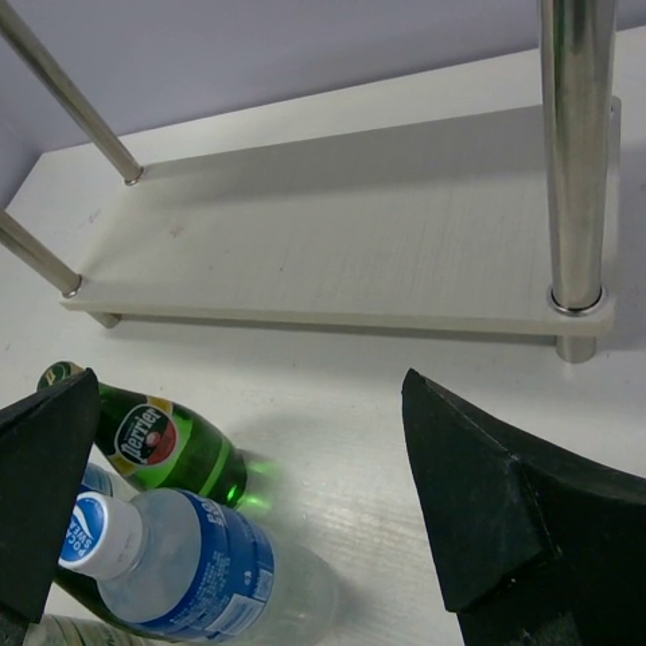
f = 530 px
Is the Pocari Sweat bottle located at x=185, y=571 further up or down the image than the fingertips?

Down

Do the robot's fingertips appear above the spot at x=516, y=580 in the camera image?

Yes

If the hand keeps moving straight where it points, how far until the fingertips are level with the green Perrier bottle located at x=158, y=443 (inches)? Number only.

2.9

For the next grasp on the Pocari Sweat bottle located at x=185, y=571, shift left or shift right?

left

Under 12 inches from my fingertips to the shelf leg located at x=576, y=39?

Yes

